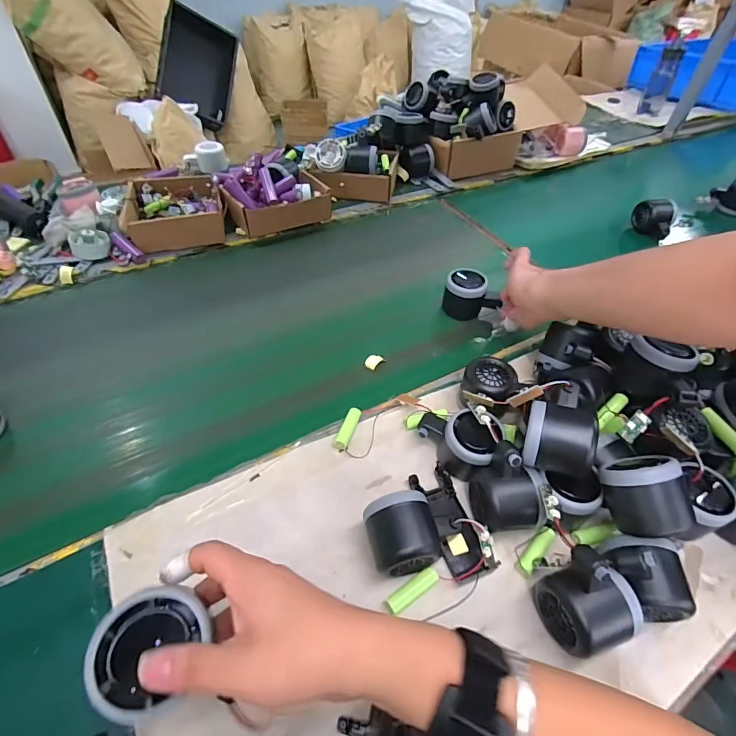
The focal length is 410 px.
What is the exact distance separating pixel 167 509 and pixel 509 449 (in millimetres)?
314

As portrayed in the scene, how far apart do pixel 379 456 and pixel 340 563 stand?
11.3cm

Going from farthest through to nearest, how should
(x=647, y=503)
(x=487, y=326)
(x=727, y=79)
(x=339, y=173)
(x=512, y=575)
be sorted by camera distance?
(x=727, y=79)
(x=339, y=173)
(x=487, y=326)
(x=512, y=575)
(x=647, y=503)

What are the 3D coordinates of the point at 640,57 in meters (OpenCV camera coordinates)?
(0.945, -1.079, 1.436)

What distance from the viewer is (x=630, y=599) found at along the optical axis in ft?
1.00

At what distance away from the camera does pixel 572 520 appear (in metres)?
0.39

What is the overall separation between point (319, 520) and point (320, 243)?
48.5 cm

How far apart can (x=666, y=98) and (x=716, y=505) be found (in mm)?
1398

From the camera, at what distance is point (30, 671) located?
0.984ft

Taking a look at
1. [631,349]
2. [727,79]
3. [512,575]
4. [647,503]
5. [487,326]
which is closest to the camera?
[647,503]

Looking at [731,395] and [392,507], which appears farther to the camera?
[731,395]

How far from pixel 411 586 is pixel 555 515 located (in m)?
0.13

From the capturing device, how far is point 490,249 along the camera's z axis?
758 millimetres

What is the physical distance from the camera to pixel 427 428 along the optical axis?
0.42 meters

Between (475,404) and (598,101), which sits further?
(598,101)

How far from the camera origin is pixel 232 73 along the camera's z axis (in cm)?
234.8

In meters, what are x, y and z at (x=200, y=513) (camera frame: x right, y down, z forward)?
(-0.155, 0.134, 0.381)

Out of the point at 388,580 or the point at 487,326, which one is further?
the point at 487,326

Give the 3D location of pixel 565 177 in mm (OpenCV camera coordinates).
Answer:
(493, -475, 1031)

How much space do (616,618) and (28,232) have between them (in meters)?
0.94

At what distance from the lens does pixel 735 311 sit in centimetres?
28.6

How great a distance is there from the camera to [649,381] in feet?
1.32

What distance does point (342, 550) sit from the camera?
1.209 ft
